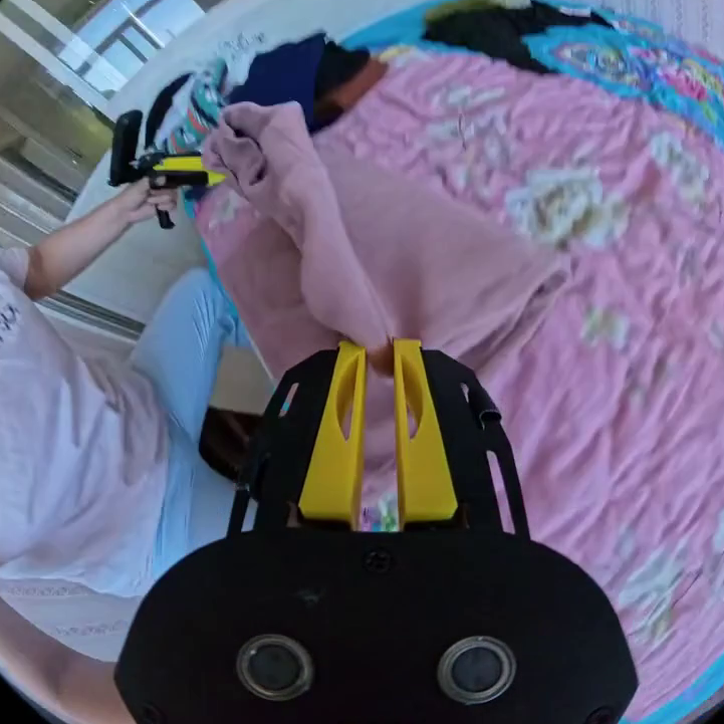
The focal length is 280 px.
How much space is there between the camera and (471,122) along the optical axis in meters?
0.39

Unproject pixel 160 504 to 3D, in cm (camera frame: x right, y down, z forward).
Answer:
(-32.2, 23.0, 35.7)

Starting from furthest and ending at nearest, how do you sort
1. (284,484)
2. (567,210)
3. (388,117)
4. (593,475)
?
(388,117), (567,210), (593,475), (284,484)

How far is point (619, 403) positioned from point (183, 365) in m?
0.72

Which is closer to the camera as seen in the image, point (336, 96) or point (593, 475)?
point (593, 475)

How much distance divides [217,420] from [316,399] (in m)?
0.68

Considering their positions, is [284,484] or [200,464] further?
[200,464]

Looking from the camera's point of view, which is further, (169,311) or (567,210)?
(169,311)

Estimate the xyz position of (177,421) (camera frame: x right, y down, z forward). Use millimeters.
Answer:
(-363, 120, 487)

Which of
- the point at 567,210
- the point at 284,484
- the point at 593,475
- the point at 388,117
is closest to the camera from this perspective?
the point at 284,484

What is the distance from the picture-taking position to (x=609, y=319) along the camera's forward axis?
24.2 cm

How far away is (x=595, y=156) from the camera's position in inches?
10.68

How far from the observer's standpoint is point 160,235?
125.6cm

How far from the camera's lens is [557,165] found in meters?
0.30

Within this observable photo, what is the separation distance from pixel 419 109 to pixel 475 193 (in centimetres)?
29.9

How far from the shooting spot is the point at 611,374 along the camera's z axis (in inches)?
9.07

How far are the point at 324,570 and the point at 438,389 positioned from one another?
64mm

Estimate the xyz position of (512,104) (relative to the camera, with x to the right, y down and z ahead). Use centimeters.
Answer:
(28.4, -49.0, 34.9)

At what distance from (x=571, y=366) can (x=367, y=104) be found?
0.73 m

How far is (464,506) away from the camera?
6.0 cm

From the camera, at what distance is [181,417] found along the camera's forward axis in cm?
49.6

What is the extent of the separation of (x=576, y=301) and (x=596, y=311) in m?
0.03

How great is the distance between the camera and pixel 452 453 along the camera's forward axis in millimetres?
72
